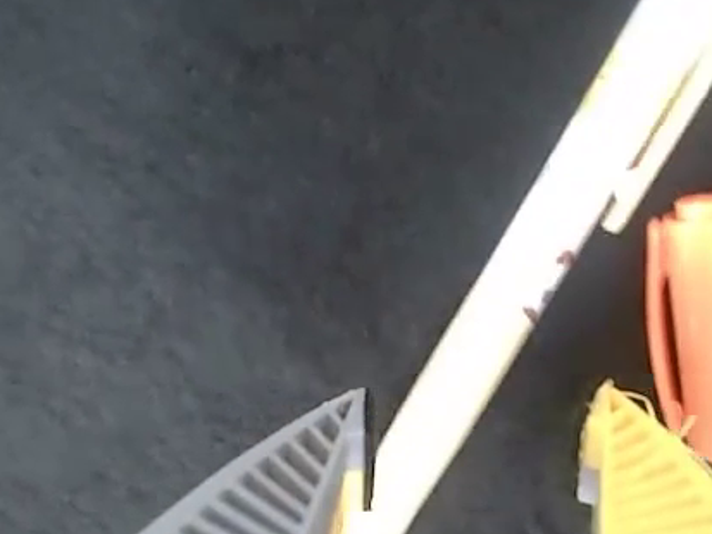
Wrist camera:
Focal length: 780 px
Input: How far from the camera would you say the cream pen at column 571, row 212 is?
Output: about 5.2 in
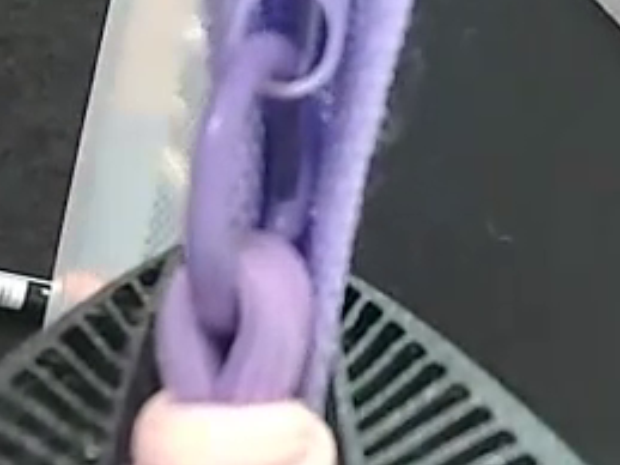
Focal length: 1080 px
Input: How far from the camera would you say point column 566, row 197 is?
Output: about 16.8 in
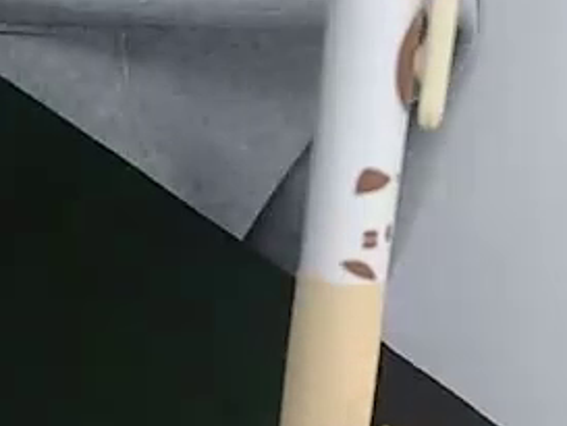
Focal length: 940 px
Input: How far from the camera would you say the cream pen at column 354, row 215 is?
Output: about 5.1 in
